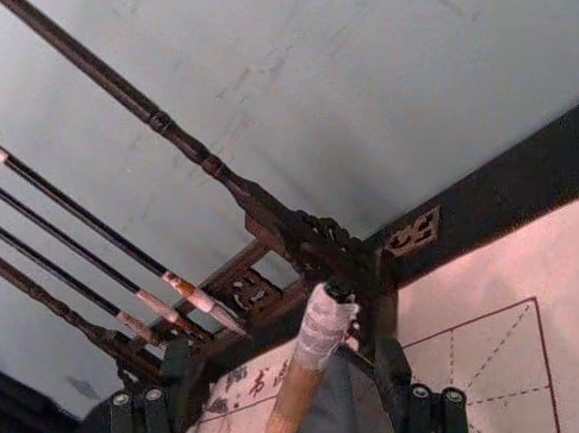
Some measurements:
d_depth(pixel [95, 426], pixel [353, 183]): 15.5 inches
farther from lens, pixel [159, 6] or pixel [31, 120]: pixel [31, 120]
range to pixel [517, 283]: 10.2 inches
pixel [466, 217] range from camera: 13.3 inches
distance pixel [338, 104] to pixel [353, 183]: 3.0 inches
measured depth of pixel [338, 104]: 14.3 inches
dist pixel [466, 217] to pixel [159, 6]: 10.8 inches
